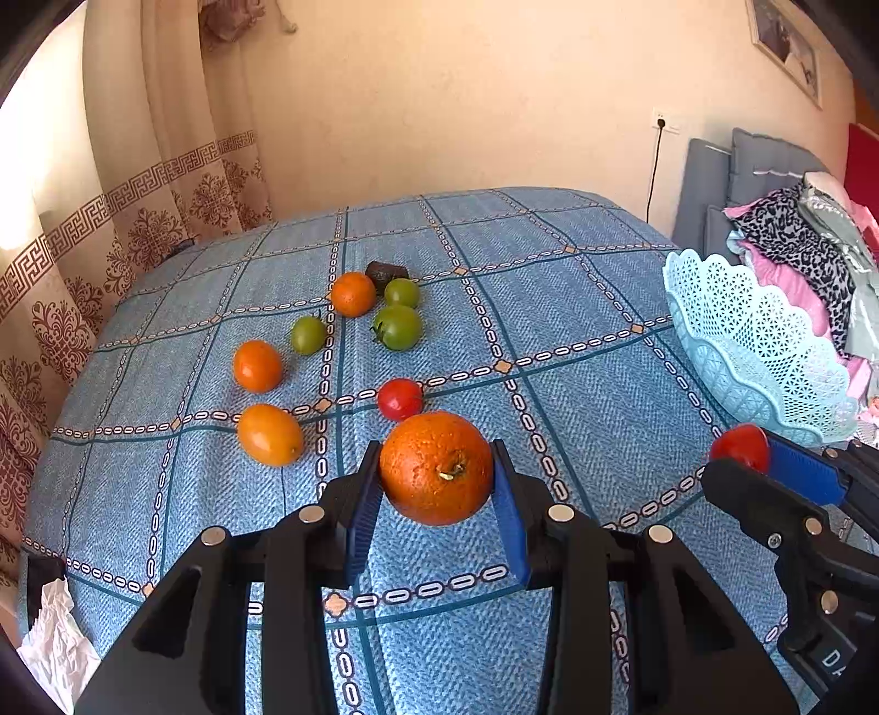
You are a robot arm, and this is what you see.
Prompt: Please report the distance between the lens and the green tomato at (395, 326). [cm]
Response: Approx. 23.4 centimeters.

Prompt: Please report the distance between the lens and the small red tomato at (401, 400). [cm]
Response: Approx. 19.4 centimeters.

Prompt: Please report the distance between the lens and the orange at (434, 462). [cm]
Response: Approx. 9.5 centimeters.

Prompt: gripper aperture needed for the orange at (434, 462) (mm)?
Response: Approx. 35 millimeters.

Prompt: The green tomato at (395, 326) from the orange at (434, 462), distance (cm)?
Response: Approx. 15.2 centimeters.

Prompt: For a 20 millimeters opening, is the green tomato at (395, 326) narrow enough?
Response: No.

